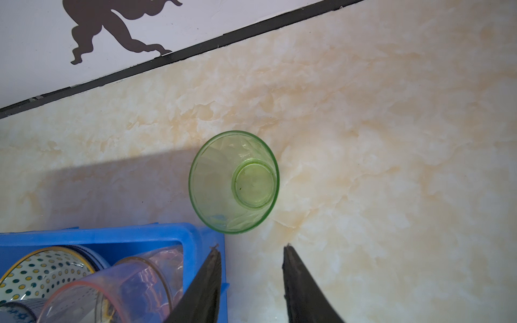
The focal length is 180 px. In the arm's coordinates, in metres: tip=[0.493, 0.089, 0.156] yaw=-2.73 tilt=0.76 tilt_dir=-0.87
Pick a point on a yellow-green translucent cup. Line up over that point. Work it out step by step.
Yellow-green translucent cup: pixel (235, 181)
Going straight down, the gripper lands at: (278, 226)
Offset right in the picture ≈ -0.057 m
Offset up in the picture ≈ 0.052 m
Picture right, in the arm's axes = (cos(yaw), sin(yaw)) = (cos(-2.73), sin(-2.73)) = (-0.916, -0.400)
Picture up, in the arm's axes = (-sin(yaw), cos(yaw)) = (0.400, -0.916)
Move = offset right · picture right + offset up · picture up = -0.057 · (-0.916, -0.400) + 0.052 · (0.400, -0.916) = (0.073, -0.025) m
Goal = tip + move = (0.493, 0.089) + (0.073, -0.025) = (0.566, 0.064) m
Distance to move = √(0.073² + (-0.025)²) = 0.077 m
Lined up before moving (within 0.02 m)? 0.077 ≥ 0.02, so no
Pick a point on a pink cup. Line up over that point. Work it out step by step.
Pink cup: pixel (112, 291)
Going straight down, the gripper lands at: (278, 226)
Offset right in the picture ≈ -0.093 m
Offset up in the picture ≈ -0.026 m
Picture right, in the arm's axes = (cos(yaw), sin(yaw)) = (cos(-2.73), sin(-2.73)) = (-0.916, -0.400)
Picture up, in the arm's axes = (-sin(yaw), cos(yaw)) = (0.400, -0.916)
Move = offset right · picture right + offset up · picture up = -0.093 · (-0.916, -0.400) + (-0.026) · (0.400, -0.916) = (0.075, 0.061) m
Goal = tip + move = (0.493, 0.089) + (0.075, 0.061) = (0.568, 0.150) m
Distance to move = √(0.075² + 0.061²) = 0.097 m
Lined up before moving (within 0.02 m)? 0.097 ≥ 0.02, so no
